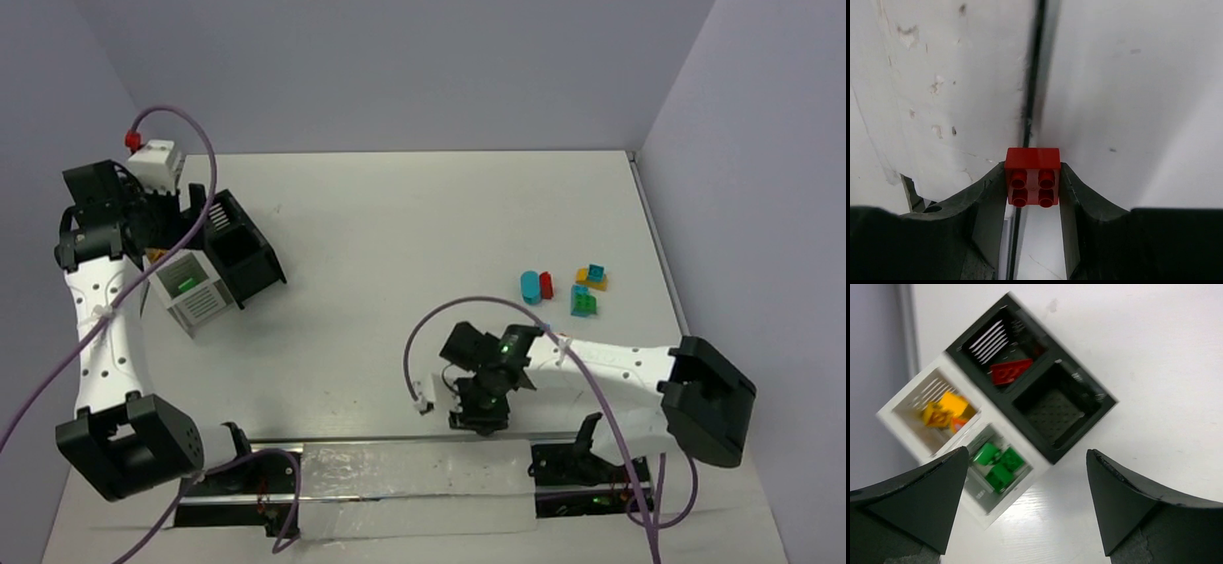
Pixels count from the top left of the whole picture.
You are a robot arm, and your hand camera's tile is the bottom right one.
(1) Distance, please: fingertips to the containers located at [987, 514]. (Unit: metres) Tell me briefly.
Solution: approx 0.148 meters
